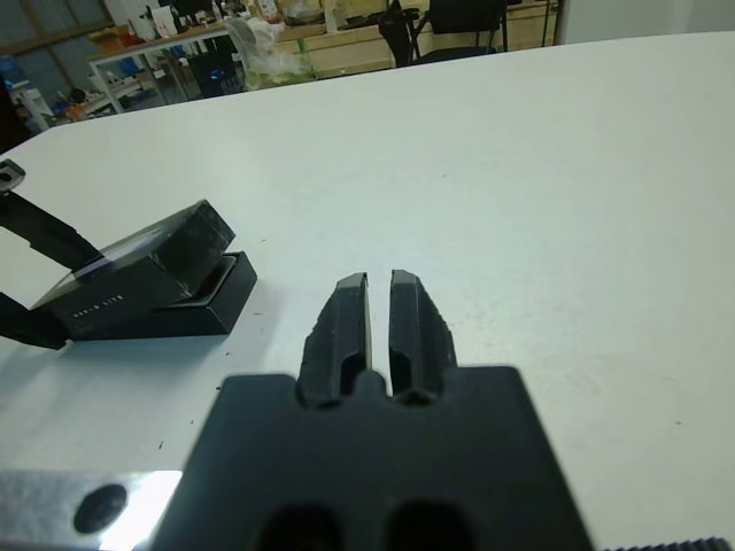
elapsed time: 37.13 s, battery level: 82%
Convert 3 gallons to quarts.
12 quarts
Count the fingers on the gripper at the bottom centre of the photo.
Two fingers
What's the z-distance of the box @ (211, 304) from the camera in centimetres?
about 17.8 cm
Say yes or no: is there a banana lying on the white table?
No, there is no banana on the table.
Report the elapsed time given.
The elapsed time is 37.13 s.
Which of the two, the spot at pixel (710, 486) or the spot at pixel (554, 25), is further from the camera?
the spot at pixel (554, 25)
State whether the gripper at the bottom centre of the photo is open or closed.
The gripper is nearly closed, with only a narrow gap between its fingers.
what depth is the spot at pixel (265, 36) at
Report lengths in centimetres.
about 244.1 cm
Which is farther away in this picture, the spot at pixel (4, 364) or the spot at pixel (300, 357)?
the spot at pixel (4, 364)
